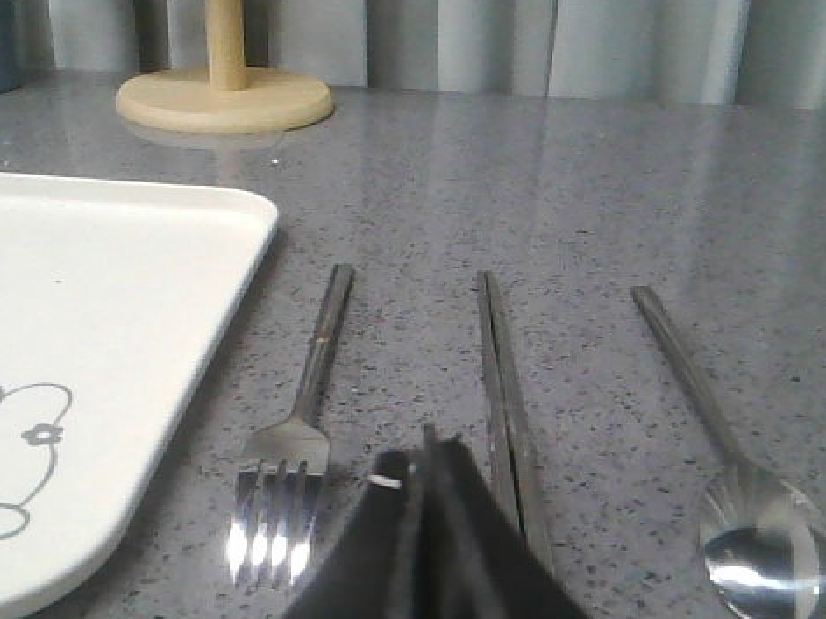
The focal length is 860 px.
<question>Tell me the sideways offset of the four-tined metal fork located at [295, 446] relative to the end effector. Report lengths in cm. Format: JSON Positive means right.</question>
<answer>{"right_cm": -3.6}</answer>
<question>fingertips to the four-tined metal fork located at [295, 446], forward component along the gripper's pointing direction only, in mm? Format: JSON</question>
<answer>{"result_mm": 111}</answer>
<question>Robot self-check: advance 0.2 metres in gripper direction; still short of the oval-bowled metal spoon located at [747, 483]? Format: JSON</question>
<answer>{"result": false}</answer>
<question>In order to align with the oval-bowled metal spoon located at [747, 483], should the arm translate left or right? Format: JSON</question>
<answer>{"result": "right"}</answer>
